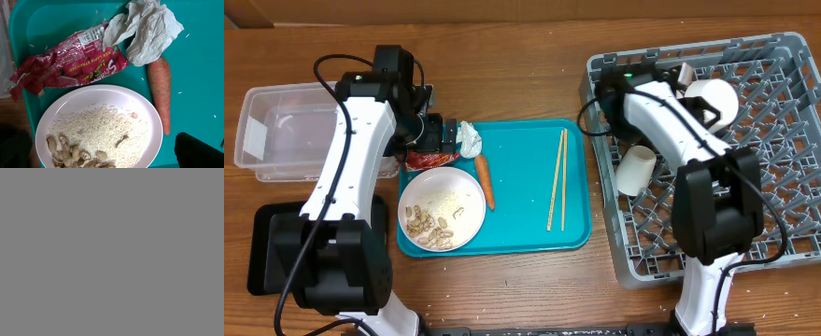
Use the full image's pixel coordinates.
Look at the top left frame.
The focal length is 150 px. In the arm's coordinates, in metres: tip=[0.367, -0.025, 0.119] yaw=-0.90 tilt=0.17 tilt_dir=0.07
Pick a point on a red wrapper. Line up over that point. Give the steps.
Red wrapper: pixel (70, 65)
Spot straight below the gripper: (95, 86)
Error right in the picture: about -0.029 m
Error up in the picture: about 0.027 m
Picture right, in the arm's axes = (cos(yaw), sin(yaw)) = (cos(-0.90), sin(-0.90)) = (0.622, -0.783)
Picture up, in the arm's axes = (-sin(yaw), cos(yaw)) = (0.783, 0.622)
Move = error right * picture right + error up * picture up = -0.029 * (0.622, -0.783) + 0.027 * (0.783, 0.622) = (0.003, 0.040) m
Target = tip + move = (0.367, -0.025) + (0.003, 0.040) = (0.370, 0.015) m
Length of the move = sqrt(0.003^2 + 0.040^2) = 0.040 m
Lined up before moving (within 0.02 m)? 0.040 >= 0.02, so no
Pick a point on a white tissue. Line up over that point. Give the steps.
White tissue: pixel (147, 28)
Spot straight below the gripper: (95, 86)
Error right in the picture: about 0.049 m
Error up in the picture: about 0.068 m
Picture right, in the arm's axes = (cos(yaw), sin(yaw)) = (cos(-0.90), sin(-0.90)) = (0.622, -0.783)
Picture up, in the arm's axes = (-sin(yaw), cos(yaw)) = (0.783, 0.622)
Move = error right * picture right + error up * picture up = 0.049 * (0.622, -0.783) + 0.068 * (0.783, 0.622) = (0.084, 0.004) m
Target = tip + move = (0.367, -0.025) + (0.084, 0.004) = (0.451, -0.021) m
Length of the move = sqrt(0.084^2 + 0.004^2) = 0.084 m
Lined up before moving (within 0.02 m)? 0.084 >= 0.02, so no
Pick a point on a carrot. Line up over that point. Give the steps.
Carrot: pixel (160, 93)
Spot straight below the gripper: (95, 86)
Error right in the picture: about 0.088 m
Error up in the picture: about -0.012 m
Picture right, in the arm's axes = (cos(yaw), sin(yaw)) = (cos(-0.90), sin(-0.90)) = (0.622, -0.783)
Picture up, in the arm's axes = (-sin(yaw), cos(yaw)) = (0.783, 0.622)
Move = error right * picture right + error up * picture up = 0.088 * (0.622, -0.783) + (-0.012) * (0.783, 0.622) = (0.045, -0.076) m
Target = tip + move = (0.367, -0.025) + (0.045, -0.076) = (0.412, -0.101) m
Length of the move = sqrt(0.045^2 + (-0.076)^2) = 0.088 m
Lined up before moving (within 0.02 m)? 0.088 >= 0.02, so no
